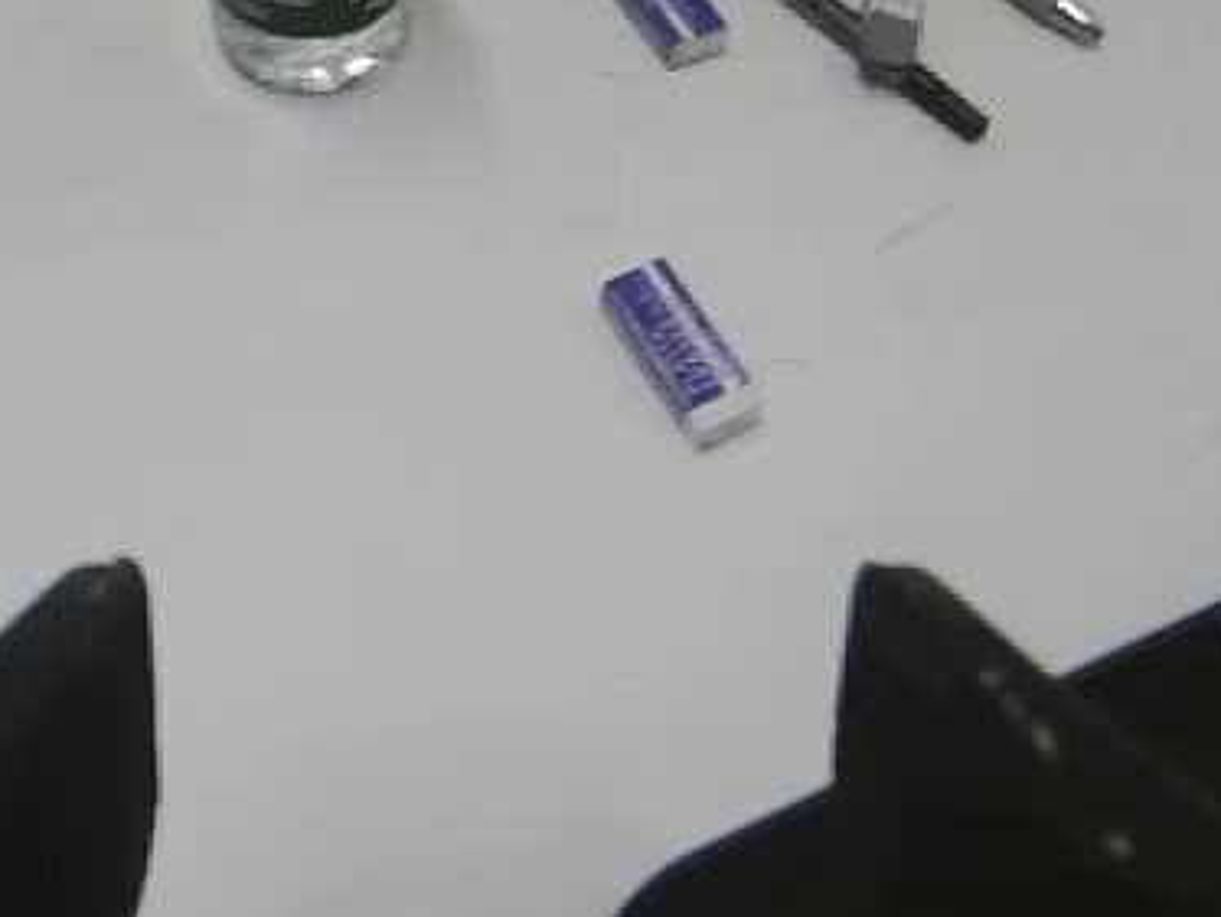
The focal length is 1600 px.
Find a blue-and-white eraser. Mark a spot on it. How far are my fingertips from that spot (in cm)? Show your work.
Where the fingertips would meet: at (486, 672), depth: about 12.0 cm
Blue-and-white eraser: at (648, 305), depth: about 41.3 cm
Forward = object depth - fingertip depth = 41.3 - 12.0 = 29.3 cm
Right of the fingertips: about 4.7 cm
Down from the fingertips: about -1.7 cm
Total distance = sqrt(forward^2 + right^2 + down^2) = sqrt(29.3^2 + 4.7^2 + (-1.7)^2) = 29.7 cm
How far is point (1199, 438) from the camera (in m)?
0.410
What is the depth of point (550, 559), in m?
0.383
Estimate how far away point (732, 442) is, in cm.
40.4
